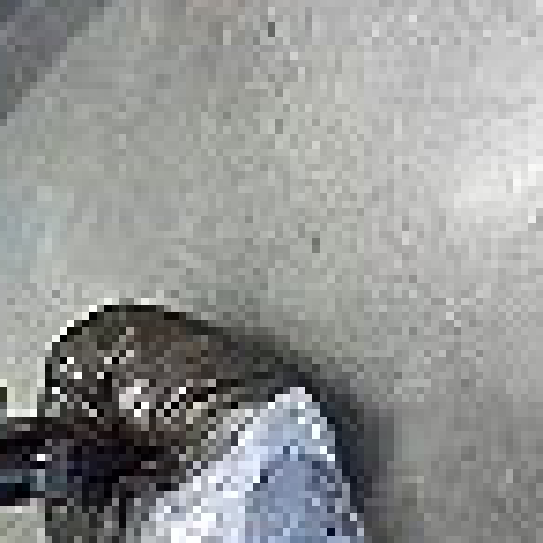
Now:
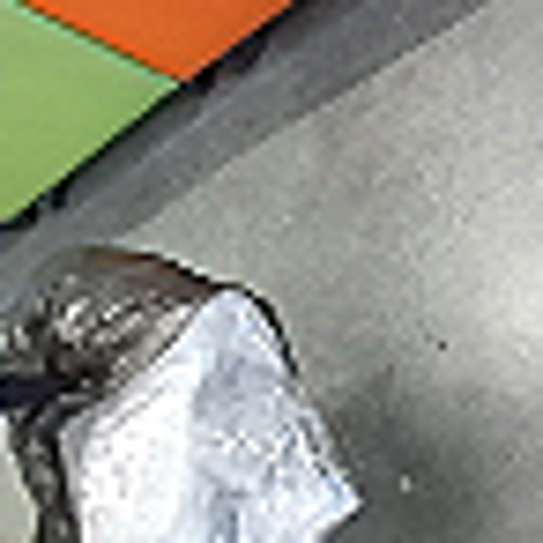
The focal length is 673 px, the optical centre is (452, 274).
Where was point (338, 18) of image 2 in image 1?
out of view
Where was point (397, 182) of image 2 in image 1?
[250, 38]
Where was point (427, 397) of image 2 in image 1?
[304, 310]
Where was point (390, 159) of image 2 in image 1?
[240, 9]
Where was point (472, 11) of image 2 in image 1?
out of view
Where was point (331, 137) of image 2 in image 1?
out of view
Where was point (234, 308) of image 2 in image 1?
moved
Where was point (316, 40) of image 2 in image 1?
out of view
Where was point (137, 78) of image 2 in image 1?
out of view
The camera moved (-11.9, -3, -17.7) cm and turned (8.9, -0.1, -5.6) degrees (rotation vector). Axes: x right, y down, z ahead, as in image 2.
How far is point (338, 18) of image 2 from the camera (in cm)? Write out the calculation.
Match in image 1: out of view, so can't triangulate
Estimated depth ≈ 106.7 cm
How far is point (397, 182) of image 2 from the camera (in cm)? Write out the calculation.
Match in image 1: (250, 38)
Lens distortion: small
With the camera's turn undone = (250, 38) rotated by (-8.9, 0.1, 5.6) degrees = (278, 133)
Shift in x = 278 − 397 = -119 px
Pixels from centre = 278 − 452 = -174 px
Depth = (focal length × move right − pixels from centre × move ahead) / shift = (673 × (-11.9) − (-174) × (-17.7)) / (-119) = (-8008.7 − 3079.8) / (-119) = -11088.5 / (-119) = 93.2 cm
